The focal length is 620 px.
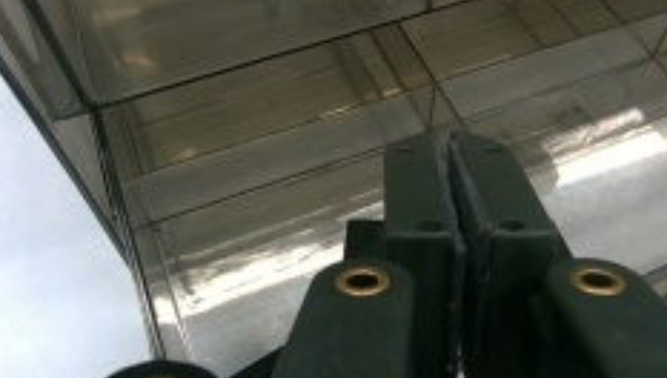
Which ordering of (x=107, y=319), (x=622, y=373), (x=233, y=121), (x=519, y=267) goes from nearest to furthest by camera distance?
(x=622, y=373), (x=519, y=267), (x=107, y=319), (x=233, y=121)

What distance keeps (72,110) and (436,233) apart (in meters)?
0.077

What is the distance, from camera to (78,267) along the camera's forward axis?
0.640 feet

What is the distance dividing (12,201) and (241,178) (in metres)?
0.076

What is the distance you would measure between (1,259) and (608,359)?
190mm

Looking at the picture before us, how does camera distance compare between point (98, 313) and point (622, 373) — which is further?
point (98, 313)

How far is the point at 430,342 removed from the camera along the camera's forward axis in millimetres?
86

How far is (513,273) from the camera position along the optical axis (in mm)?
82

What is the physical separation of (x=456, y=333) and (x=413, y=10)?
0.077m

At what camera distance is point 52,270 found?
0.641 feet

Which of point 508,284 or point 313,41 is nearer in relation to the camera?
point 508,284

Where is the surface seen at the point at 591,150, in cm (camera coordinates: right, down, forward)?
(8.6, -1.3, 20.0)

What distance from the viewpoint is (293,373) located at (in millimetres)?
63

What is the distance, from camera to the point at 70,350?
17.8 centimetres

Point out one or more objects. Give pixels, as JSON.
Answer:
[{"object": "box", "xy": [476, 55]}]

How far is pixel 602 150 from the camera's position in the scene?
20.0cm

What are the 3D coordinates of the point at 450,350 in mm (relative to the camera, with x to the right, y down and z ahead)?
(17, 23, 87)

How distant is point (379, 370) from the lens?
0.204 ft
